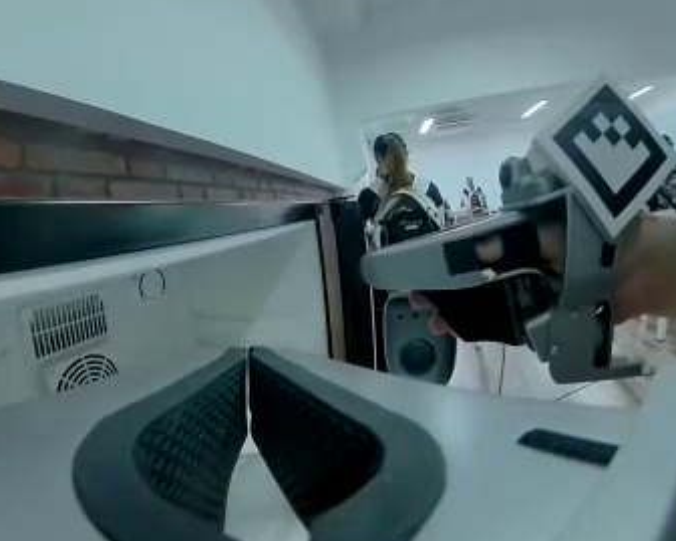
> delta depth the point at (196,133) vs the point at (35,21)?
39.1 cm
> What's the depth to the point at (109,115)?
34.7 cm
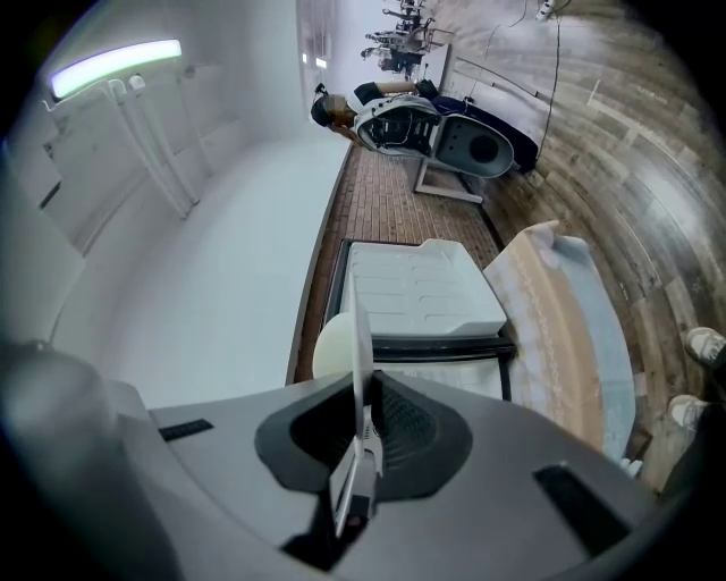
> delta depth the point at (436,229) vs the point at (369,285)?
76.9 cm
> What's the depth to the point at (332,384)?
8.6 cm
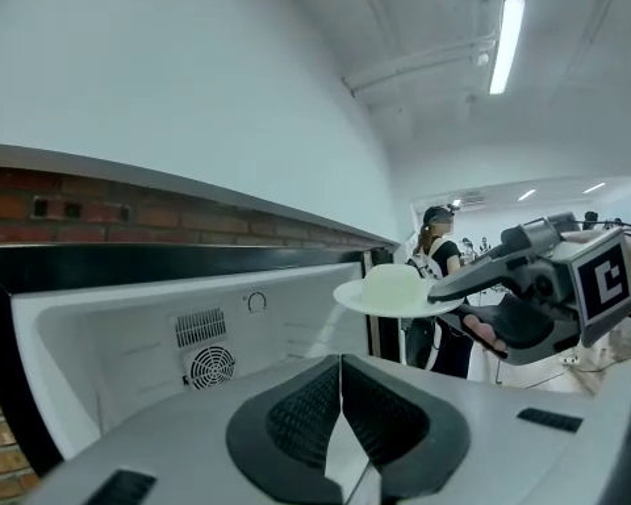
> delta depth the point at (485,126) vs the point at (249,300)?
168.8 cm
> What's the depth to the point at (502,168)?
202.3 cm
